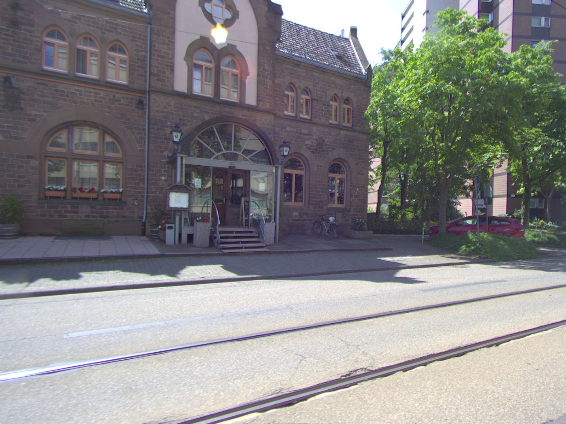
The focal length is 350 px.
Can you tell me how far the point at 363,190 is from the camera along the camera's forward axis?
1837 centimetres

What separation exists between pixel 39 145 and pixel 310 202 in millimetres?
10730

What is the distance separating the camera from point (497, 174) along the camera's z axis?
43986 mm

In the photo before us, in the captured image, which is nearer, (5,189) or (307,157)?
(5,189)

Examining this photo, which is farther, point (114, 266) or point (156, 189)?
point (156, 189)

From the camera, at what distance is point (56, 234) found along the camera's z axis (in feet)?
40.2

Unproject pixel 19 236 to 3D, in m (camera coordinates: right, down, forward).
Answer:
(-8.06, 0.74, 11.21)

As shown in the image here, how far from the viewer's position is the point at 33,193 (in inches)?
473

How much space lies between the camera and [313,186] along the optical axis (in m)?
17.0

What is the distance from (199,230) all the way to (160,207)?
277 cm

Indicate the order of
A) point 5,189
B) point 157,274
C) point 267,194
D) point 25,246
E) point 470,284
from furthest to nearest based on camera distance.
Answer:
point 267,194
point 5,189
point 25,246
point 157,274
point 470,284

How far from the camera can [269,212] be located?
13.2 metres

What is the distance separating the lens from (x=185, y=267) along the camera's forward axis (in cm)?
879

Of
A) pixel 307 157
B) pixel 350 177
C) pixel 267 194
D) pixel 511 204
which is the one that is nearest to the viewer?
pixel 267 194

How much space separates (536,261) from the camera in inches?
461

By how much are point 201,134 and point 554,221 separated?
42.2 meters

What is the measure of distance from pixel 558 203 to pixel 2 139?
177ft

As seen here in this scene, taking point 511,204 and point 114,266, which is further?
point 511,204

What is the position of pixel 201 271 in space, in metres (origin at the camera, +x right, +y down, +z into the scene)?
(-1.91, 1.36, 8.32)

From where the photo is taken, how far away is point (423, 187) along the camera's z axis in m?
30.4

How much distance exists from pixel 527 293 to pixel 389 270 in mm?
3667

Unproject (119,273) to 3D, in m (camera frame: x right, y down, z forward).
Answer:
(-3.61, 1.31, 7.96)

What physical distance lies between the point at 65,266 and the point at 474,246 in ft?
44.8
